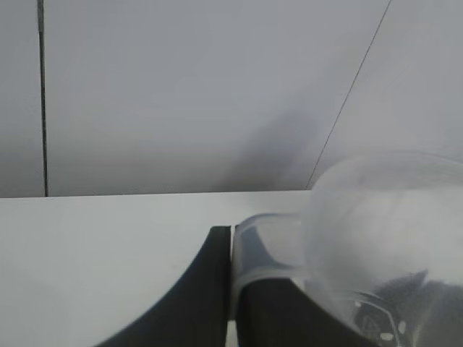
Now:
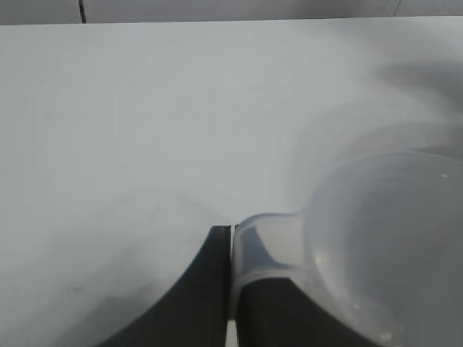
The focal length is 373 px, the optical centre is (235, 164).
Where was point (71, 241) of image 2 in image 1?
out of view
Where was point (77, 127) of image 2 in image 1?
[8, 306]
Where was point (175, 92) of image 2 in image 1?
[100, 268]
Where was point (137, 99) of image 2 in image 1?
[67, 275]
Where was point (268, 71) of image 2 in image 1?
[185, 245]
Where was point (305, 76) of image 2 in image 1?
hidden
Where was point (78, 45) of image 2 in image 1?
[28, 214]
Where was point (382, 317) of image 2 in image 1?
out of view
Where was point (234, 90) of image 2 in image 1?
[151, 265]
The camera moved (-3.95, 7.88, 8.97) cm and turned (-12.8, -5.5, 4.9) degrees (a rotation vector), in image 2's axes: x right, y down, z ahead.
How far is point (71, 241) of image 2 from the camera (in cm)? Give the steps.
Match in image 1: out of view, so can't triangulate
Estimated depth ~ 18.1 cm
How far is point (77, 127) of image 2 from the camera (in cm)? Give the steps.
Match in image 1: (8, 306)
Lens distortion: small
With the camera's turn undone = (8, 306) rotated by (12.8, 5.5, -4.9) degrees = (74, 227)
Shift in y = 227 - 127 = 100 px
Pixels from centre = 227 - 164 = 63 px
Depth = (focal length * move down - pixels from centre * move ahead) / shift = (373 * 7.88 - 63 * 8.97) / 100 = (2939.24 - 565.11) / 100 = 2374.13 / 100 = 23.7 cm
